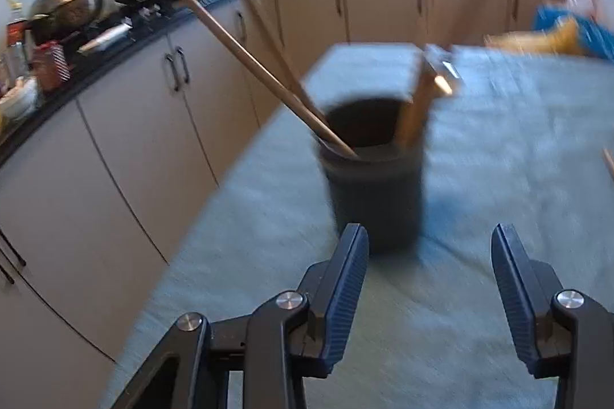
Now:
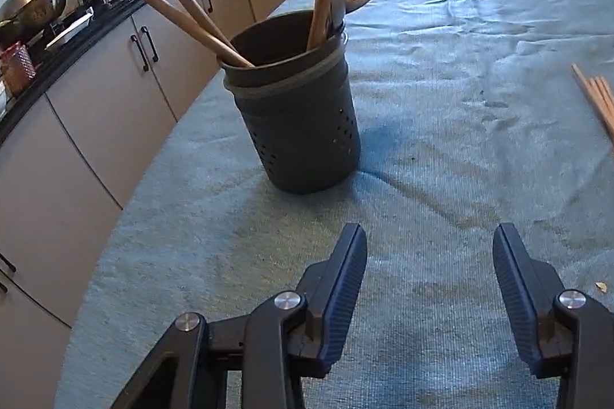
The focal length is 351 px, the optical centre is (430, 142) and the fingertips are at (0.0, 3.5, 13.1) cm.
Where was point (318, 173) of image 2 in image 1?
[386, 236]
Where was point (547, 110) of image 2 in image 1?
[581, 193]
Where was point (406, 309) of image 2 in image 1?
[471, 360]
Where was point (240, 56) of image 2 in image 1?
[336, 135]
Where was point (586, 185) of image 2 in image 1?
[612, 263]
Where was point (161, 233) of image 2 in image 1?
[226, 276]
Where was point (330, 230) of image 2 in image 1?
[399, 290]
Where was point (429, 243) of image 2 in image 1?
[485, 306]
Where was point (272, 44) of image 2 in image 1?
[357, 123]
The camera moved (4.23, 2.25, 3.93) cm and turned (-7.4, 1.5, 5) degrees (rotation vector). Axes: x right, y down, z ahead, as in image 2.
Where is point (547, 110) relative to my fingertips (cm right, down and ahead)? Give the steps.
In image 1: (581, 193)
Lens distortion: too large to triangulate
Depth: about 28.8 cm
Right of the camera: about 10.0 cm
Down from the camera: about -2.8 cm
From the fingertips = (right, down, depth) - fingertips = (10.0, -2.8, 28.8) - (0.0, 3.5, 13.1) = (10.0, -6.3, 15.7) cm
Between the fingers? no
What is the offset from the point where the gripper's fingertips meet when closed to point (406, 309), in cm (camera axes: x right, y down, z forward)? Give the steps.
In image 1: (471, 360)
Lens distortion: too large to triangulate
Depth: about 16.7 cm
Right of the camera: about -1.2 cm
Down from the camera: about 8.7 cm
From the fingertips = (right, down, depth) - fingertips = (-1.2, 8.7, 16.7) - (0.0, 3.5, 13.1) = (-1.2, 5.2, 3.6) cm
Between the fingers? no
